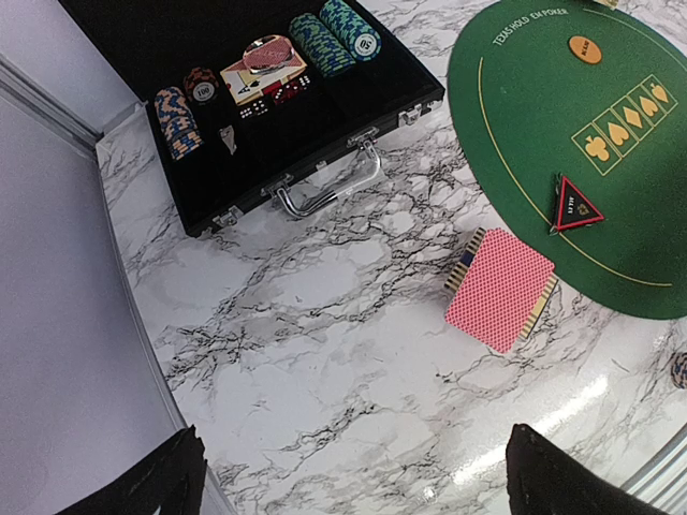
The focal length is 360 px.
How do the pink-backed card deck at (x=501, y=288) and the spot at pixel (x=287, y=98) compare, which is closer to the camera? The pink-backed card deck at (x=501, y=288) sits closer.
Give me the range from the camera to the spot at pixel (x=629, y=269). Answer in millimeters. It's about 299 mm away.
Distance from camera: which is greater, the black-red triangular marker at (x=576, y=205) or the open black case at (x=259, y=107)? The open black case is the farther one.
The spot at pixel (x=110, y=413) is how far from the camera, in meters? About 0.279 m from the camera.
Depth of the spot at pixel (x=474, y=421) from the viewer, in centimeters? I'd say 29.5 cm.
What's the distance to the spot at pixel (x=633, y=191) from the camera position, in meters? I'd say 0.314 m.
